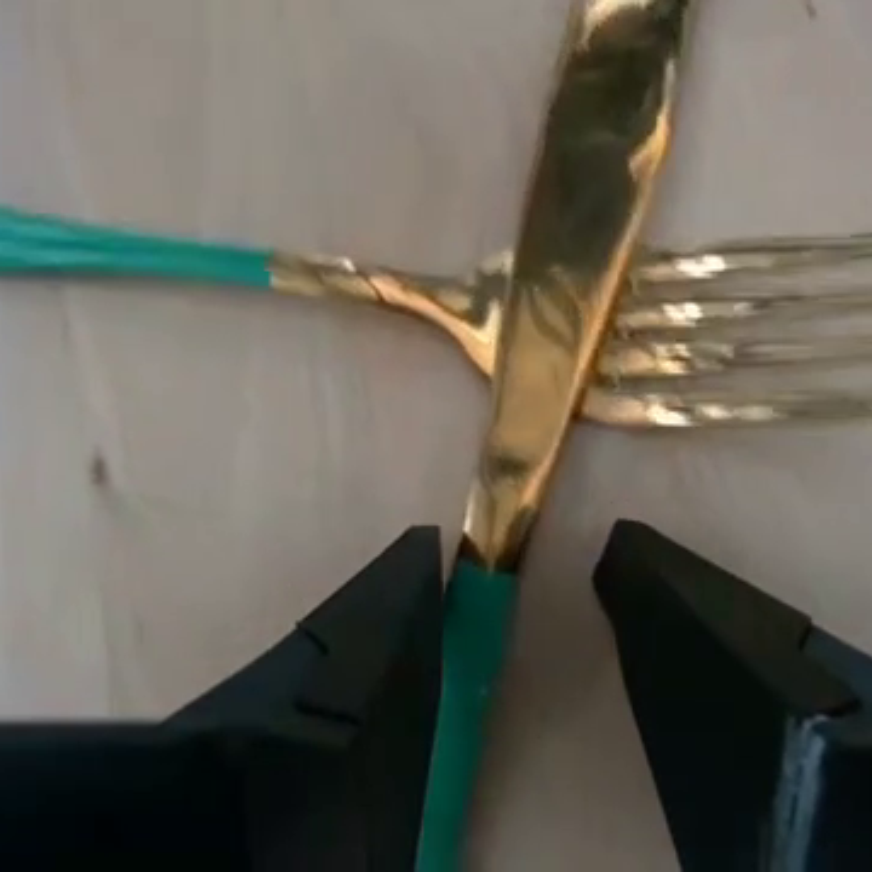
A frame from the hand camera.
1. Estimate the distance from the fingertips to the fork at pixel [415, 284]. Use cm. Round it. Answer in a sentence.
Measured from the fingertips, the fork at pixel [415, 284] is 4 cm away.
2. Tell me the distance from the viewpoint to the knife at pixel [565, 267]. Use cm. Round it. Answer in a sentence.
Measured from the camera, the knife at pixel [565, 267] is 10 cm away.
3. To center the knife at pixel [565, 267] on the gripper's axis, what sideways and vertical motion is required? Use cm. Round it. Answer in a sentence.
Depth aside, aligning with the knife at pixel [565, 267] needs a move of 0 cm right and 4 cm up.
